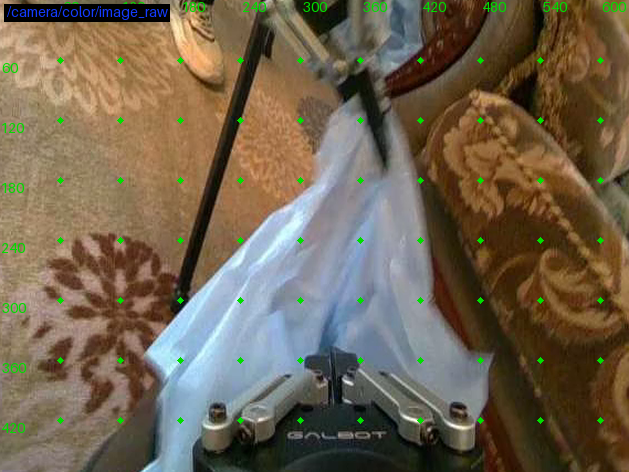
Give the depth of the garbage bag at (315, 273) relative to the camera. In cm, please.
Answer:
Around 20.7 cm
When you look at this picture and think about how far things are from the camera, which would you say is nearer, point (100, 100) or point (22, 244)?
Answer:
Point (22, 244)
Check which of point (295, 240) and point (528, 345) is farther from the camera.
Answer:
Point (528, 345)
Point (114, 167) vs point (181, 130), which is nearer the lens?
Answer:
Point (114, 167)
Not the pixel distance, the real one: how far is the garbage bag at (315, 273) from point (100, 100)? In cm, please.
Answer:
Around 63.8 cm
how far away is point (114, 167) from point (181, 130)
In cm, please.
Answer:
Around 18.4 cm
